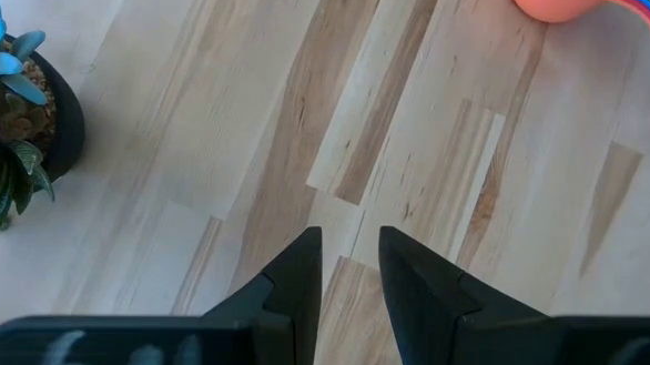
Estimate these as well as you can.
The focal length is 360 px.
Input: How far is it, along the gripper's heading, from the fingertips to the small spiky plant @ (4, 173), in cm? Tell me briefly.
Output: To be level with the small spiky plant @ (4, 173), the gripper must still advance 7 centimeters.
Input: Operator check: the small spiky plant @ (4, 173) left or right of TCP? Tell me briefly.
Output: To grasp the small spiky plant @ (4, 173), the jaws have to slide left.
